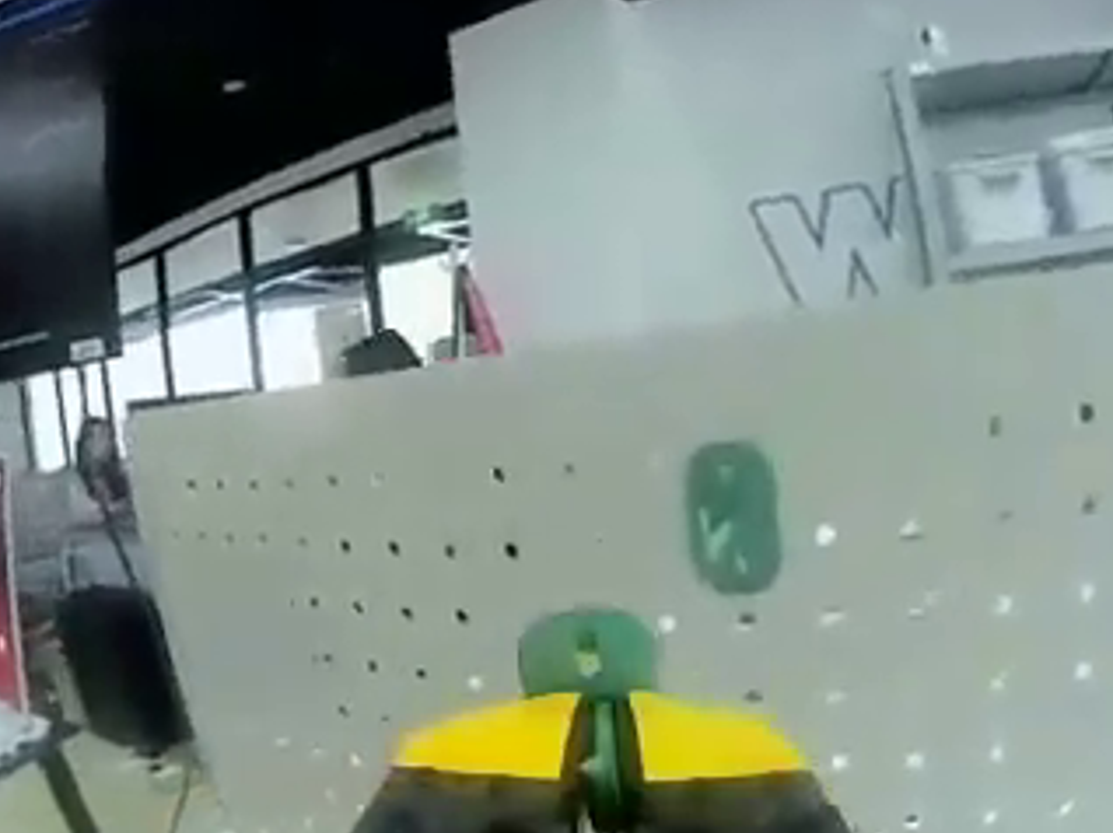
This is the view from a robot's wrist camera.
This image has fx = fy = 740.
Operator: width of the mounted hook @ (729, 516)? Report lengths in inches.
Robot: 1.1 inches
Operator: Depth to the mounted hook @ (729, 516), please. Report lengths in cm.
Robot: 20.9 centimeters
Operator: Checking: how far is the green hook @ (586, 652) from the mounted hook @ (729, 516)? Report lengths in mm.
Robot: 96 millimeters
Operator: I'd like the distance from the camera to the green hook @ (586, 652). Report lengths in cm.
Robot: 12.2 centimeters
